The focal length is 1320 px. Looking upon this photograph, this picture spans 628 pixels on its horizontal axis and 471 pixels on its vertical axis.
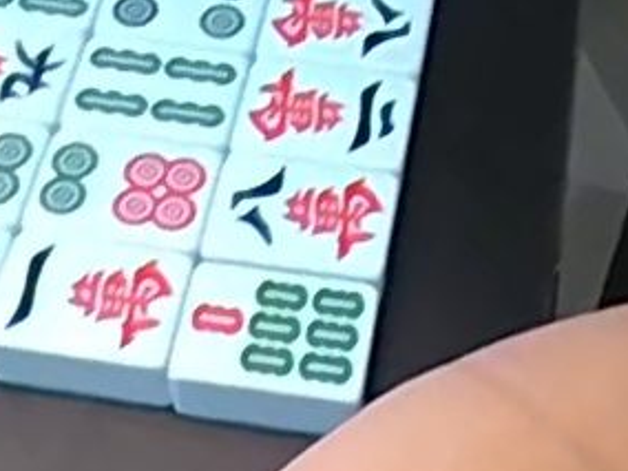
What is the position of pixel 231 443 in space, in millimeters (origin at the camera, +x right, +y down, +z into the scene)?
(-22, 57, 362)

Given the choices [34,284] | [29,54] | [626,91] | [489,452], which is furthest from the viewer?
[626,91]

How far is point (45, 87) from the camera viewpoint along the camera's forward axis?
0.404 meters

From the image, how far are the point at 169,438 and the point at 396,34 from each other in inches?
5.64

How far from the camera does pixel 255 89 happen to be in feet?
1.323

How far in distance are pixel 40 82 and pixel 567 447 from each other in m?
0.211

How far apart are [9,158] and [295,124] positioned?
0.275 ft

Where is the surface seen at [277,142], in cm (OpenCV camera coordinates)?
(-1.1, -2.8, 39.3)

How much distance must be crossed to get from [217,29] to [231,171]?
0.181 ft

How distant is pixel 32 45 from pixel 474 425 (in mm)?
209

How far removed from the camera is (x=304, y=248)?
1.215ft

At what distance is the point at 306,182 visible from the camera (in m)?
0.384

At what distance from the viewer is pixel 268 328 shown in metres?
0.358

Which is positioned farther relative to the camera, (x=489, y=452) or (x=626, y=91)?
(x=626, y=91)

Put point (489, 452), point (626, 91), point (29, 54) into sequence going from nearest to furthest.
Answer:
point (489, 452), point (29, 54), point (626, 91)

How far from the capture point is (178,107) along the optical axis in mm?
400

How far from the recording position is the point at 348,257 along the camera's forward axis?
0.369m

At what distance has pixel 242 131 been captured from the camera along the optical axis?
0.395 metres

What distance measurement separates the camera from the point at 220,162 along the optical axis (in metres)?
0.390

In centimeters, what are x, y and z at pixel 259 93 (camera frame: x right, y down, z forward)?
(-1.6, -4.3, 40.2)
